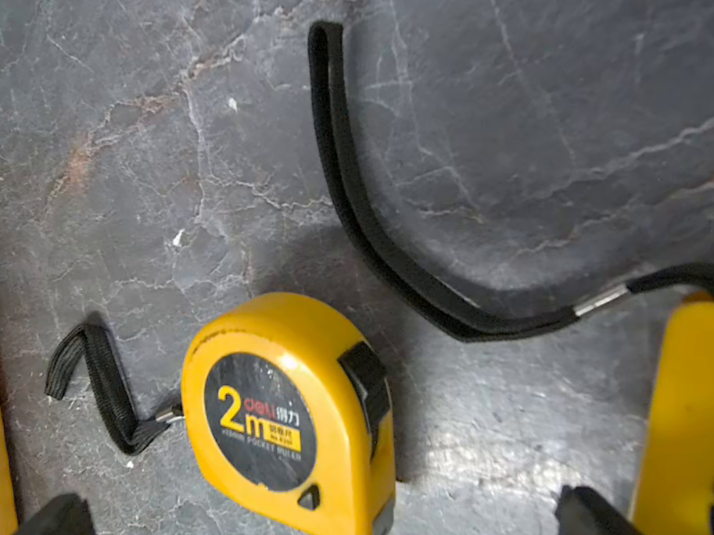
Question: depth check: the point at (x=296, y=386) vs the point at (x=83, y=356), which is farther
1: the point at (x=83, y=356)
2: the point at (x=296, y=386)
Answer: 1: the point at (x=83, y=356)

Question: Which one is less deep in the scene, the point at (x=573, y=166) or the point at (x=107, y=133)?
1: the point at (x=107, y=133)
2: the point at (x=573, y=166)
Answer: 2: the point at (x=573, y=166)

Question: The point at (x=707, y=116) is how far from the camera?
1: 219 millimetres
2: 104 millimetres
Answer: 2: 104 millimetres

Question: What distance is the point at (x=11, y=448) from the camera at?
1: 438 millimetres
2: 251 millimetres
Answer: 2: 251 millimetres

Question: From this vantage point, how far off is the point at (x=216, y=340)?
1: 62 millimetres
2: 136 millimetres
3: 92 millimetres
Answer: 2: 136 millimetres

